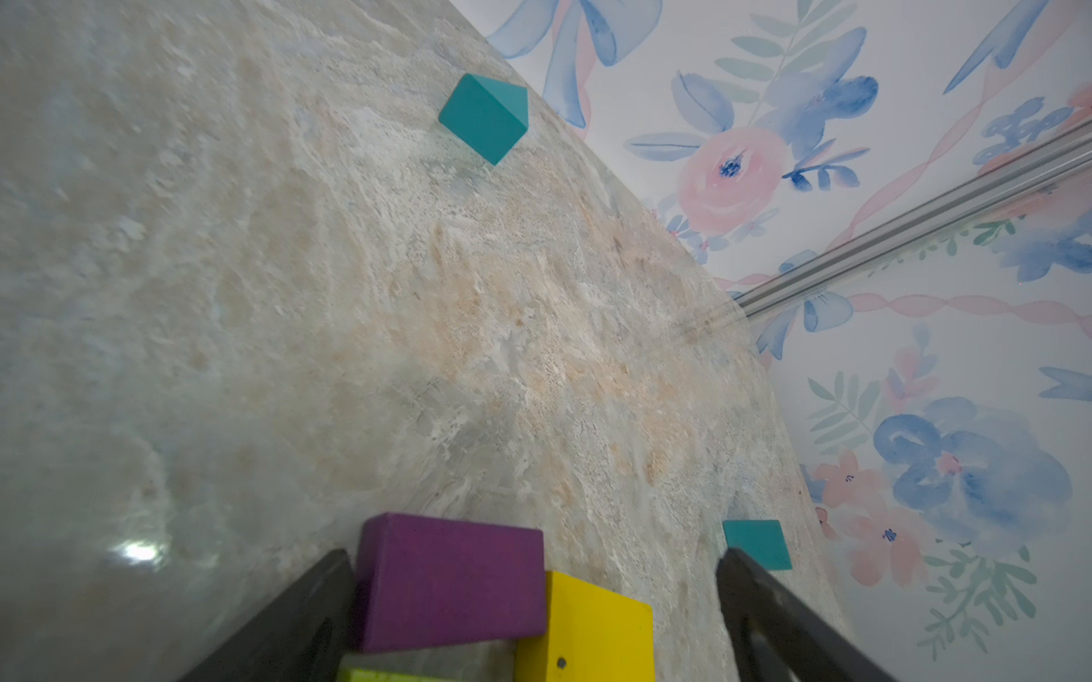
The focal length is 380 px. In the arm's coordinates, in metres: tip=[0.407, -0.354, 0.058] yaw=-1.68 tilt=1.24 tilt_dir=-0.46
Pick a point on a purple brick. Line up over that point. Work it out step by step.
Purple brick: at (448, 582)
Where the gripper would land: (477, 573)
Offset right in the image ≈ -0.009 m
Offset up in the image ≈ -0.002 m
Image right, in the arm's axes = (cos(yaw), sin(yaw)) = (cos(-1.68), sin(-1.68)) = (-0.109, -0.994)
Image up, in the arm's axes = (-sin(yaw), cos(yaw)) = (0.994, -0.109)
Move = offset right · image right + offset up · image up = -0.009 · (-0.109, -0.994) + (-0.002) · (0.994, -0.109) = (-0.001, 0.009) m
Target = tip + move = (0.407, -0.354) + (-0.001, 0.009) = (0.406, -0.345) m
Length of the move = √((-0.001)² + 0.009²) = 0.009 m
Already lined up (within 0.02 m)? 0.009 < 0.02, so yes
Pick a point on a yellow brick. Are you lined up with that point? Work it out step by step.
Yellow brick: at (584, 628)
Where the gripper would land: (477, 573)
Offset right in the image ≈ 0.051 m
Offset up in the image ≈ -0.012 m
Image right, in the arm's axes = (cos(yaw), sin(yaw)) = (cos(-1.68), sin(-1.68)) = (-0.109, -0.994)
Image up, in the arm's axes = (-sin(yaw), cos(yaw)) = (0.994, -0.109)
Move = offset right · image right + offset up · image up = 0.051 · (-0.109, -0.994) + (-0.012) · (0.994, -0.109) = (-0.017, -0.049) m
Target = tip + move = (0.407, -0.354) + (-0.017, -0.049) = (0.390, -0.403) m
Length of the move = √((-0.017)² + (-0.049)²) = 0.052 m
Lined up (within 0.02 m)? 0.052 ≥ 0.02, so no
